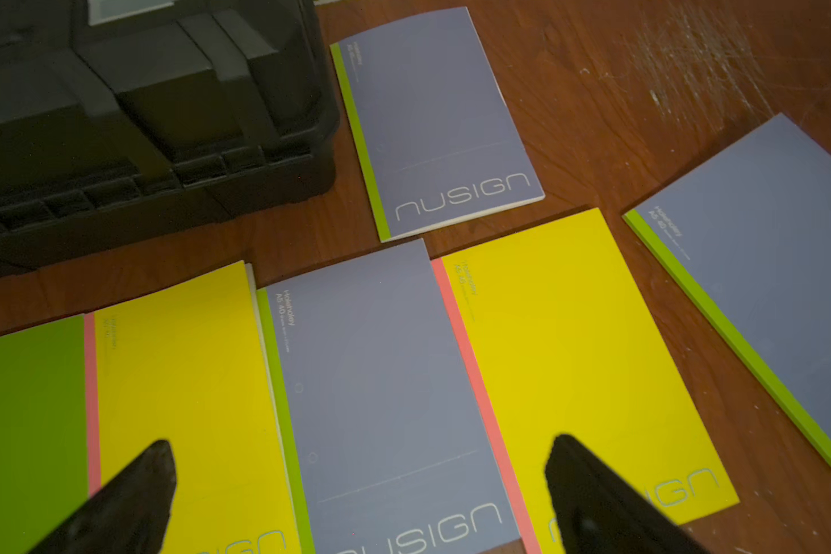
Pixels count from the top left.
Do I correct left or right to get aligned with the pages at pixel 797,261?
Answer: right
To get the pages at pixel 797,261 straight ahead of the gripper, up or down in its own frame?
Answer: down
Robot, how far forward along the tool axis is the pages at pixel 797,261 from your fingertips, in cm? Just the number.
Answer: 19.7
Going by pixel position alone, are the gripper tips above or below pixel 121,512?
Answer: above
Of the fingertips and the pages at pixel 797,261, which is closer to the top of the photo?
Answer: the pages at pixel 797,261
